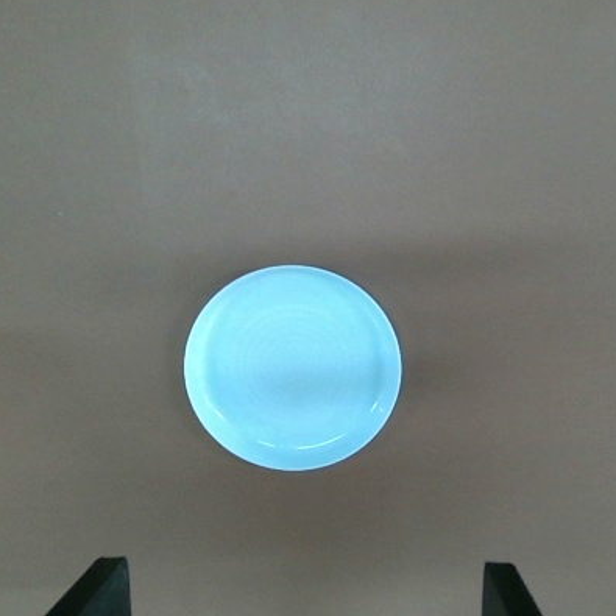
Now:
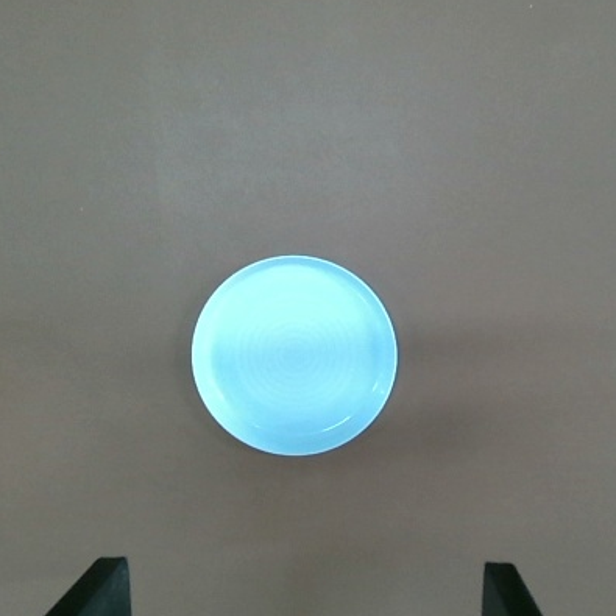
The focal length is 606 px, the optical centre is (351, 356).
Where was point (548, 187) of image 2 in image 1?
[566, 189]
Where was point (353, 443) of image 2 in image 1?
[354, 455]
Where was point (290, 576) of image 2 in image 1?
[290, 584]
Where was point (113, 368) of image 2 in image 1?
[101, 381]
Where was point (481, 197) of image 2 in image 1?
[494, 199]
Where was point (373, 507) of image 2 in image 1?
[375, 518]
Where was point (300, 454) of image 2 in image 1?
[300, 469]
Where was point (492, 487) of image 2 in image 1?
[496, 497]
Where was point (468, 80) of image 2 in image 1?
[483, 69]
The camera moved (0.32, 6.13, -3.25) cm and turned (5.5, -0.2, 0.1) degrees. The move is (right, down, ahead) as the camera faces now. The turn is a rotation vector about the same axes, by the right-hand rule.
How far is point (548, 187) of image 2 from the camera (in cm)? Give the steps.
Match in image 1: (566, 189)
Lens distortion: small
Without the rotation = (566, 189) rotated by (-5.5, 0.2, -0.1) degrees = (564, 250)
Disparity in y = 250 − 187 = 63 px
Pixels from centre = 250 − 356 = -106 px
Depth = (focal length × move down − pixels from centre × move ahead) ÷ disparity = (606 × 6.13 − (-106) × (-3.25)) ÷ 63 = (3714.78 − 344.5) ÷ 63 = 3370.28 ÷ 63 = 53.5 cm
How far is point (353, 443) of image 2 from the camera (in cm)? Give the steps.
Match in image 1: (354, 455)
Lens distortion: small
Without the rotation = (354, 455) rotated by (-5.5, 0.2, -0.1) degrees = (356, 516)
Disparity in y = 516 − 443 = 73 px
Pixels from centre = 516 − 356 = 160 px
Depth = (focal length × move down − pixels from centre × move ahead) ÷ disparity = (606 × 6.13 − 160 × (-3.25)) ÷ 73 = (3714.78 − (-520)) ÷ 73 = 4234.78 ÷ 73 = 58.0 cm
